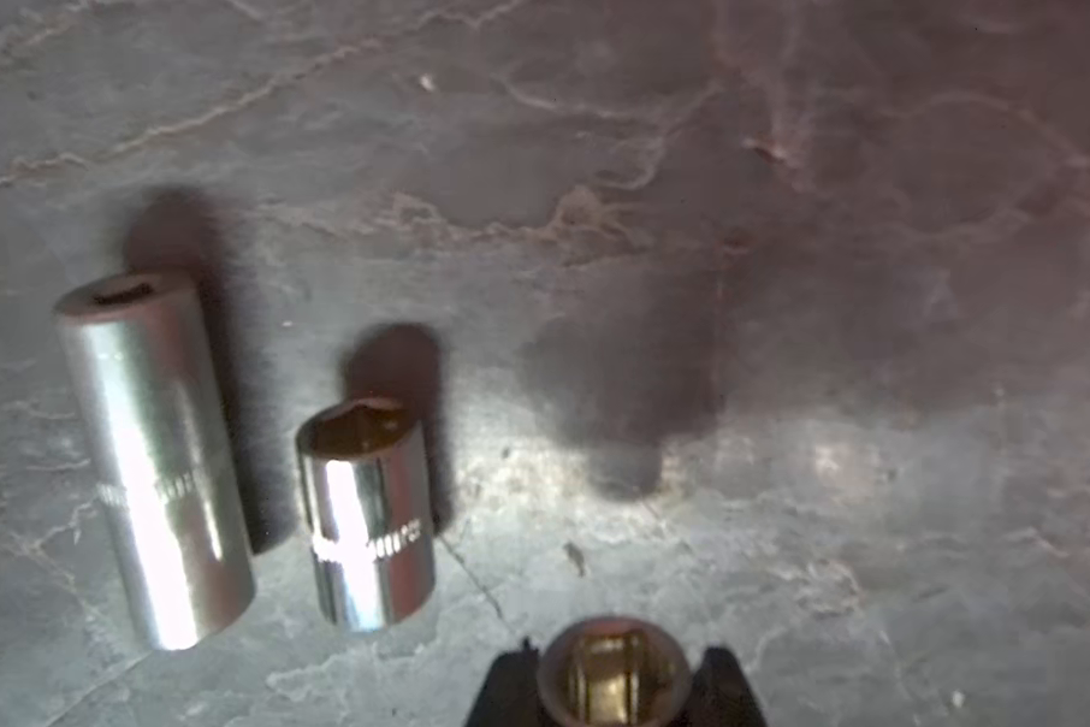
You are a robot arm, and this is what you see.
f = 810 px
**Question:** Would you mind estimating how wide the short socket located at 354,443 is, in inches? Digits only.
**Answer:** 0.6

